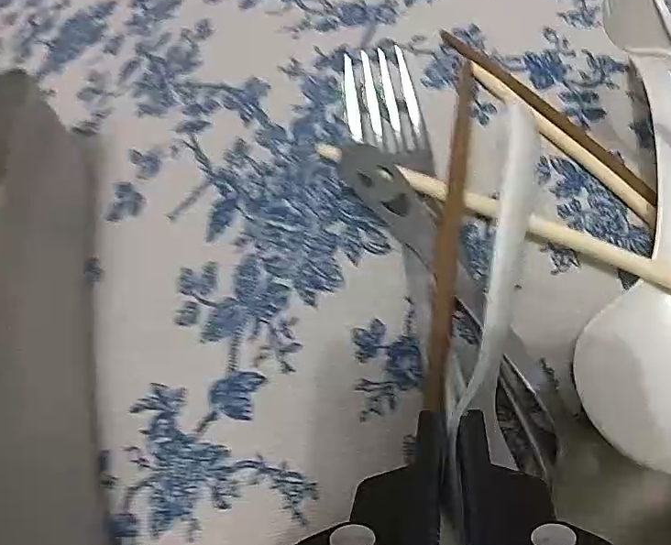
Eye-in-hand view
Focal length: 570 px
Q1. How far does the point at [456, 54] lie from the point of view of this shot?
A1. ~22 cm

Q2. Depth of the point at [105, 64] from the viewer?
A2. ~27 cm

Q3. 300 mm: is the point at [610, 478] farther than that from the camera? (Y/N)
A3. N

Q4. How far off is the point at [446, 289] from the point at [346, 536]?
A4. ~9 cm

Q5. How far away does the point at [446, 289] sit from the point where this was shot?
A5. ~16 cm

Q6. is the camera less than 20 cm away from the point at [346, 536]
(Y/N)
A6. Y

